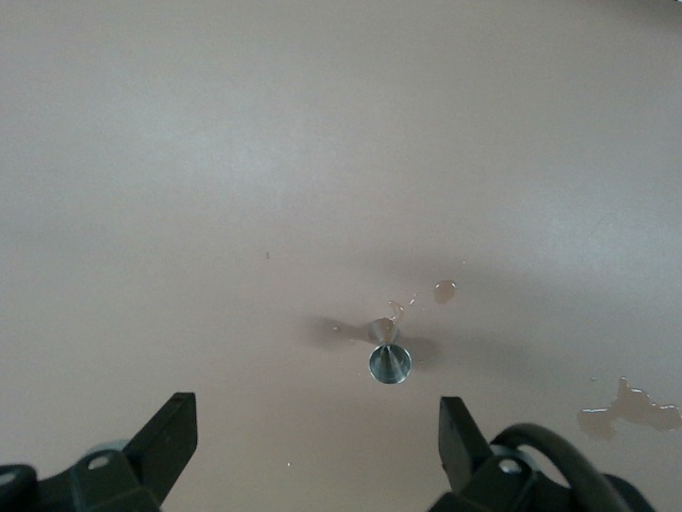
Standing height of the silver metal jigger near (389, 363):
0.117m
